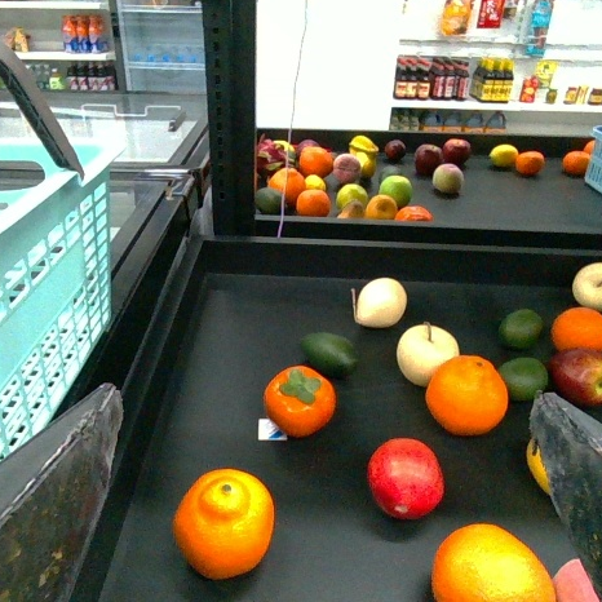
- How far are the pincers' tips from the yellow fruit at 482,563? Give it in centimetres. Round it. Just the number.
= 42
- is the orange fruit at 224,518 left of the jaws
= Yes
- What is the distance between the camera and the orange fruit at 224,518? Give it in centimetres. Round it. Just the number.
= 45
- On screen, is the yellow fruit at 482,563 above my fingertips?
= No
